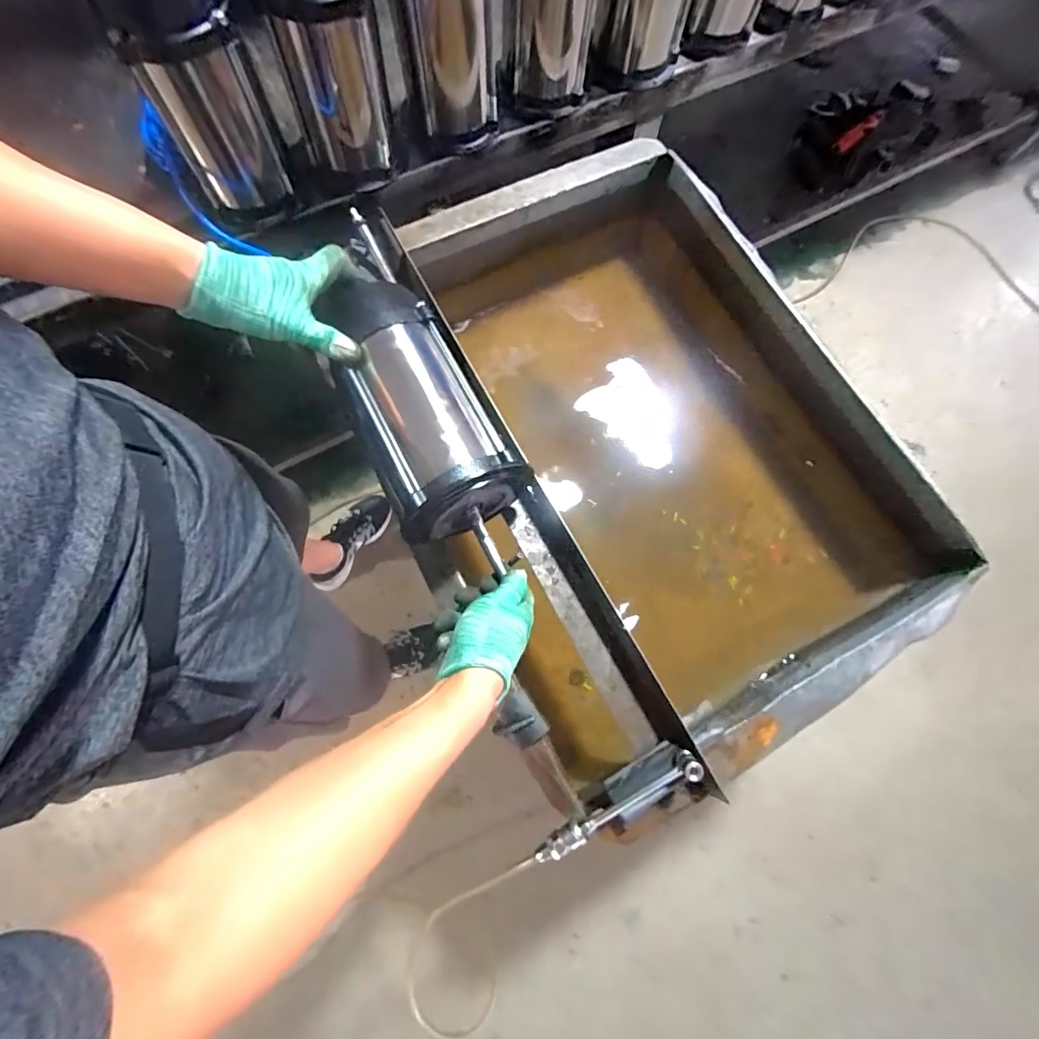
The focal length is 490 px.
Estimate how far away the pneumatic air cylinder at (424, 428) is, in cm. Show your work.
Opposite edges: (341, 281), (467, 532)
Real span ≈ 27.8 cm
Span in pixels = √((467 - 341)² + (532 - 281)²) = 281 px
Distance from the camera = focal length × real span / span in pixels = 490 × 27.8 / 281 = 48.5 cm
